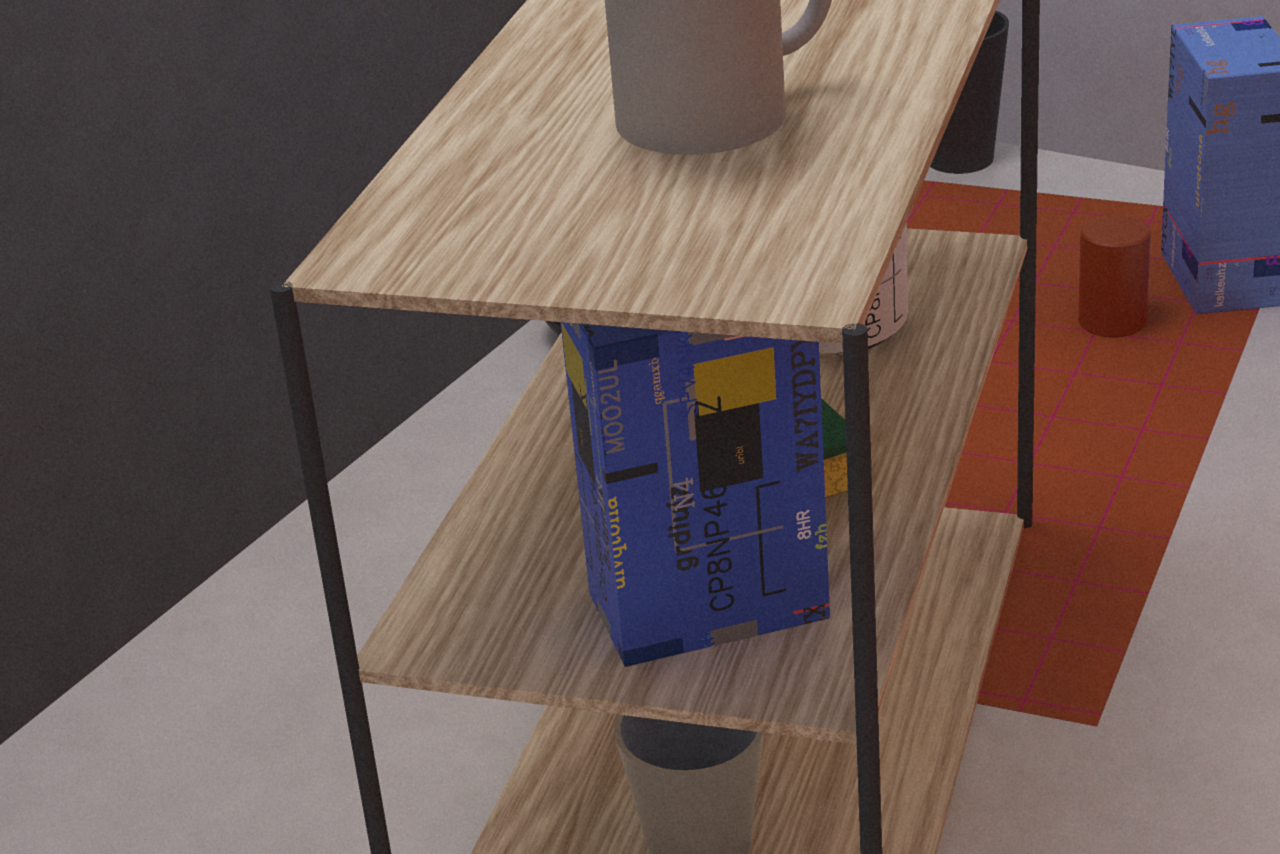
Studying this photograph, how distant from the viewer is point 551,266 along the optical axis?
0.919m

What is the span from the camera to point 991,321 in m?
1.239

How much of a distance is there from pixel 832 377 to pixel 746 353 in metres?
0.263

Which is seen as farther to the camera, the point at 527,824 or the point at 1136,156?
the point at 1136,156

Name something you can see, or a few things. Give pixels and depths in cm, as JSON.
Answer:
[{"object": "cylinder", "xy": [1114, 275], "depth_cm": 157.7}]

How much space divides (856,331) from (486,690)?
0.254m

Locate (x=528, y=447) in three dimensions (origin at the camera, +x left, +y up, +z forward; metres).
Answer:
(0.056, -0.010, 1.166)

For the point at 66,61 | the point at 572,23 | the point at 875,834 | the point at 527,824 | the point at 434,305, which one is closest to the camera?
the point at 434,305

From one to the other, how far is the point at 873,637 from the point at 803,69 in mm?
283

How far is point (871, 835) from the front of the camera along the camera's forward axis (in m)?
0.979

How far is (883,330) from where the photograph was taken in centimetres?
121.6

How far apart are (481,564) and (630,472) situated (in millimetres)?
149

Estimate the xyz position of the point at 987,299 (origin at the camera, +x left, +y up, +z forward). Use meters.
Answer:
(-0.187, 0.069, 1.260)

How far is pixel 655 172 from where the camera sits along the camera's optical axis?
985 millimetres

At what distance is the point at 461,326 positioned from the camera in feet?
6.788

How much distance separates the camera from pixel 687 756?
3.912 ft

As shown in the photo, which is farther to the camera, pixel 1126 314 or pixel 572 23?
pixel 1126 314

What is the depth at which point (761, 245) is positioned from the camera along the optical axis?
921 mm
